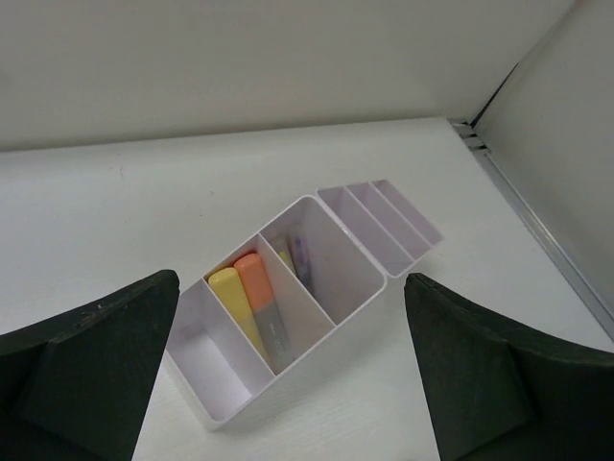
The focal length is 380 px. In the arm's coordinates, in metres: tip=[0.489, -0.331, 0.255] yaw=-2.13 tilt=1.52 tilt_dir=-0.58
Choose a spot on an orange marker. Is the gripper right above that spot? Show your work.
Orange marker: at (261, 307)
Where the gripper would land: (221, 403)
Offset right in the image: about 0.016 m
Offset up in the image: about 0.058 m
Image right, in the arm's axes = (cos(yaw), sin(yaw)) = (cos(-2.13), sin(-2.13)) = (-0.531, -0.848)
Image up, in the arm's axes = (-sin(yaw), cos(yaw)) = (0.848, -0.531)
Move = offset right * image right + offset up * image up = 0.016 * (-0.531, -0.848) + 0.058 * (0.848, -0.531) = (0.041, -0.044) m
New position = tip + move = (0.489, -0.331) + (0.041, -0.044) = (0.530, -0.375) m
Length of the move = sqrt(0.041^2 + (-0.044)^2) = 0.060 m
Lined up (within 0.02 m)? 0.060 >= 0.02, so no
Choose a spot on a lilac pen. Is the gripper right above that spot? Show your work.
Lilac pen: at (300, 261)
Where the gripper would land: (221, 403)
Offset right in the image: about 0.047 m
Offset up in the image: about 0.106 m
Image right, in the arm's axes = (cos(yaw), sin(yaw)) = (cos(-2.13), sin(-2.13)) = (-0.531, -0.848)
Image up, in the arm's axes = (-sin(yaw), cos(yaw)) = (0.848, -0.531)
Move = offset right * image right + offset up * image up = 0.047 * (-0.531, -0.848) + 0.106 * (0.848, -0.531) = (0.065, -0.096) m
New position = tip + move = (0.489, -0.331) + (0.065, -0.096) = (0.554, -0.427) m
Length of the move = sqrt(0.065^2 + (-0.096)^2) = 0.116 m
Lined up (within 0.02 m)? 0.116 >= 0.02, so no
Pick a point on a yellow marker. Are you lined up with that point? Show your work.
Yellow marker: at (233, 305)
Where the gripper would land: (221, 403)
Offset right in the image: about -0.007 m, ignoring height (the point only appears right of the landing spot because of the viewpoint)
Offset up in the image: about 0.052 m
Image right, in the arm's axes = (cos(yaw), sin(yaw)) = (cos(-2.13), sin(-2.13)) = (-0.531, -0.848)
Image up, in the arm's axes = (-sin(yaw), cos(yaw)) = (0.848, -0.531)
Move = offset right * image right + offset up * image up = -0.007 * (-0.531, -0.848) + 0.052 * (0.848, -0.531) = (0.048, -0.022) m
New position = tip + move = (0.489, -0.331) + (0.048, -0.022) = (0.537, -0.353) m
Length of the move = sqrt(0.048^2 + (-0.022)^2) = 0.053 m
Lined up (within 0.02 m)? 0.053 >= 0.02, so no
